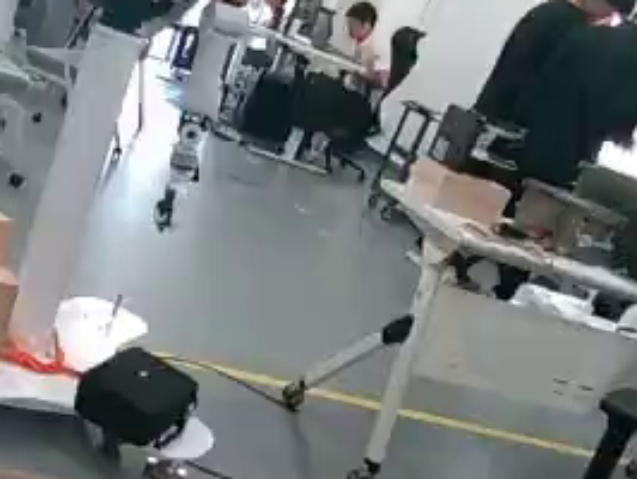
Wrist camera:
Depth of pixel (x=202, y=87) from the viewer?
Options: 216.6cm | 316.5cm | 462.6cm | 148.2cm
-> 216.6cm
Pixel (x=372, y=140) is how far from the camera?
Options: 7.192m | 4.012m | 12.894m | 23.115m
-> 7.192m
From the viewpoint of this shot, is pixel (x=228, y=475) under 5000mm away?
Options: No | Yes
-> Yes
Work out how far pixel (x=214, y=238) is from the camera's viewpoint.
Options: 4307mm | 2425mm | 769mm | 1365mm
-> 4307mm
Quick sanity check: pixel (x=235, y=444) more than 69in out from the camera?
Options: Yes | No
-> Yes
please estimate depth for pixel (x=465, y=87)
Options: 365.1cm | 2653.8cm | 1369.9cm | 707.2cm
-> 707.2cm
